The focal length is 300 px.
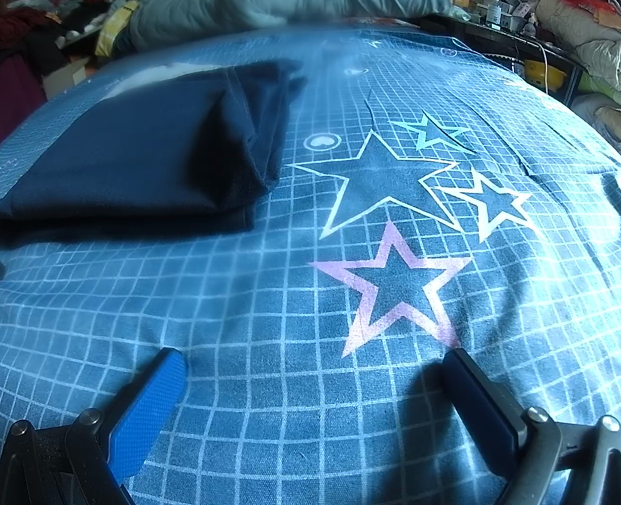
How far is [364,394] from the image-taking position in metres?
0.100

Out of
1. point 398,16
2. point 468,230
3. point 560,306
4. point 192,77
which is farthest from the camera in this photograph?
point 398,16

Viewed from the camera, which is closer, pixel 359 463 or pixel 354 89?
pixel 359 463

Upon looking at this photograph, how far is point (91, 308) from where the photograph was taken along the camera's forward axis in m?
0.121

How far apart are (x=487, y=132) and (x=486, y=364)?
230 millimetres

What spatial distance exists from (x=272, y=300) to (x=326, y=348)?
0.032 metres

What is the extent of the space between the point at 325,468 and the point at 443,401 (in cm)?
5.1

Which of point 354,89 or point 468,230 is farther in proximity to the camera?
point 354,89

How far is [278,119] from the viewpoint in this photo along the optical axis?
0.670 feet

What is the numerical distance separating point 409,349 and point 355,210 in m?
0.084

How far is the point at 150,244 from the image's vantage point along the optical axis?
0.503 feet

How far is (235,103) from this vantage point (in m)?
0.188

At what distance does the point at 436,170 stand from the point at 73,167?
0.264 m

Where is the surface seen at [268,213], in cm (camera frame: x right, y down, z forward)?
(-2.4, -2.2, 16.7)

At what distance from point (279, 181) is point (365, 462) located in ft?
0.531

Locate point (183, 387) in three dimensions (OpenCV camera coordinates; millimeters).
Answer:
(-51, 53, 102)

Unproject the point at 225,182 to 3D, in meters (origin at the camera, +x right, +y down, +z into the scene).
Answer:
(-0.044, -0.036, 0.148)

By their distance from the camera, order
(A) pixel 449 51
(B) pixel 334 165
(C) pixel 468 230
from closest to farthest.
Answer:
(C) pixel 468 230, (B) pixel 334 165, (A) pixel 449 51

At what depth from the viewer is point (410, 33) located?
0.660 metres

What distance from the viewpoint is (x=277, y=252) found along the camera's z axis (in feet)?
0.482

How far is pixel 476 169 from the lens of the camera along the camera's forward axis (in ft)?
0.630

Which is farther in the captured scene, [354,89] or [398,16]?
[398,16]

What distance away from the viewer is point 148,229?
0.159 meters
